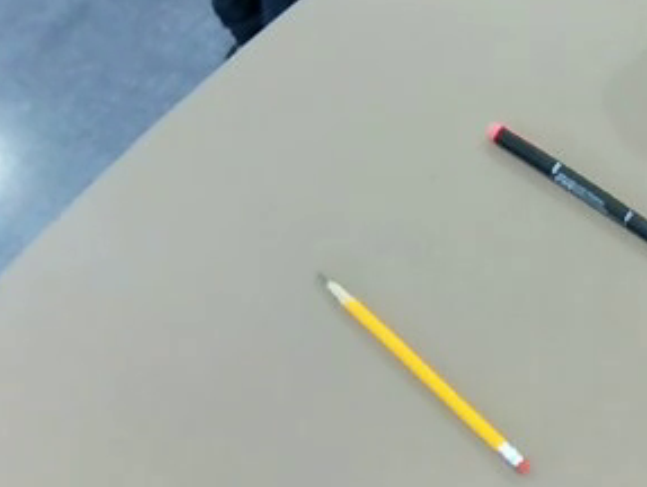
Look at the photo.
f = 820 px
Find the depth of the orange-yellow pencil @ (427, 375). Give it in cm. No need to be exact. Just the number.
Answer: 44
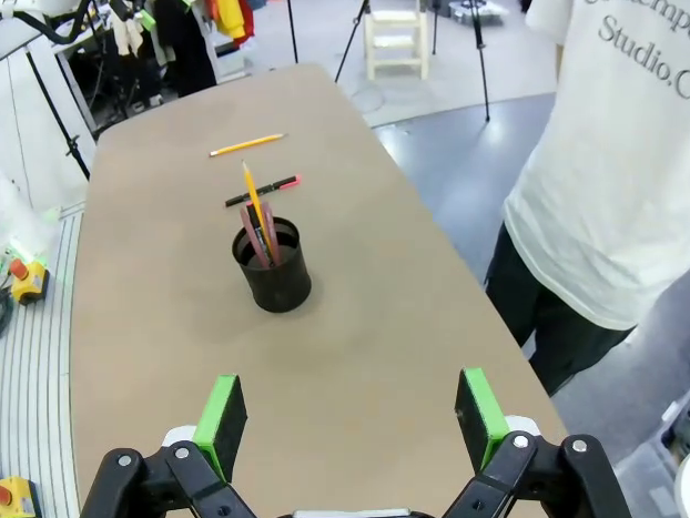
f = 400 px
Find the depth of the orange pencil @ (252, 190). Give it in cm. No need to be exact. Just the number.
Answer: 47
